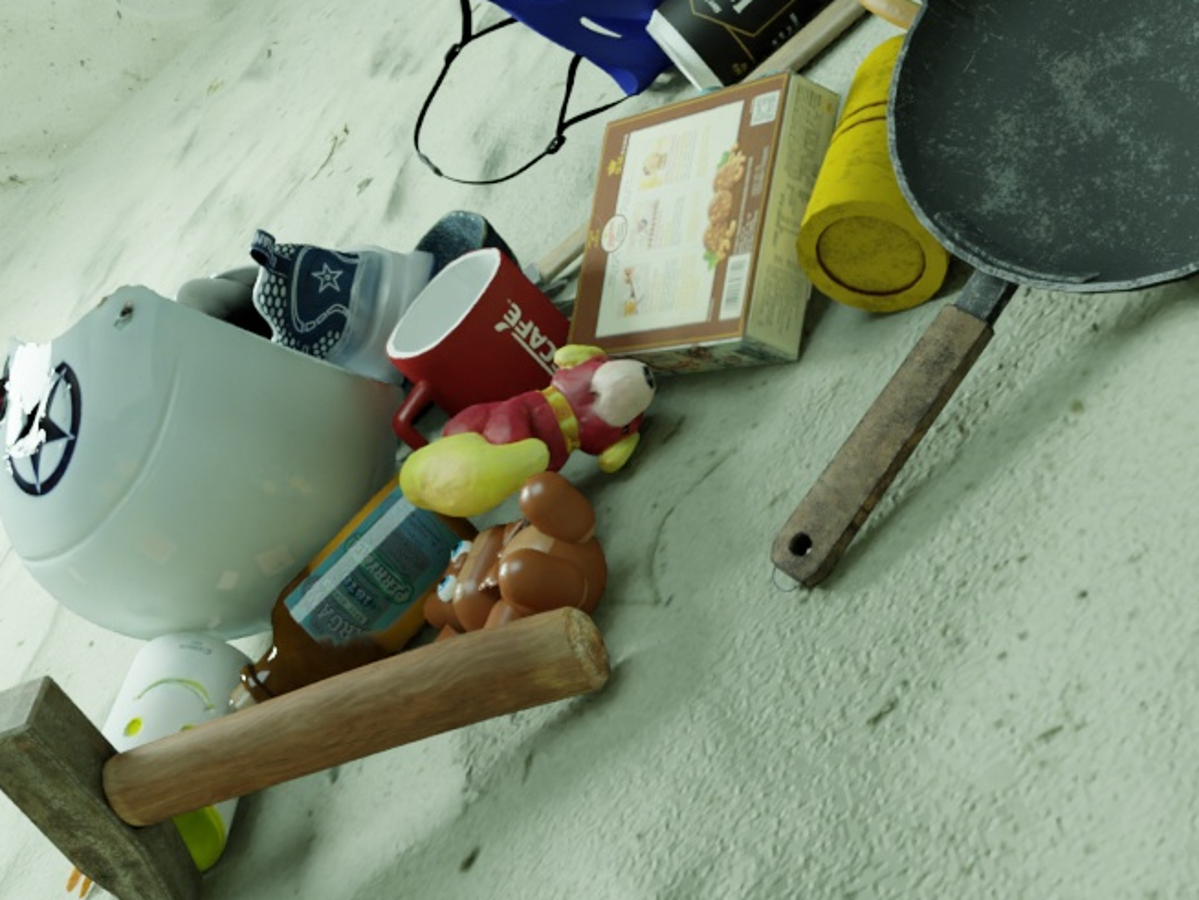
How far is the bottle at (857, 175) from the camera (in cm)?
81.9
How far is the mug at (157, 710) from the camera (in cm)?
91.3
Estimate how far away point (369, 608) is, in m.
0.865
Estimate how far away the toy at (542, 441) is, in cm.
86.1
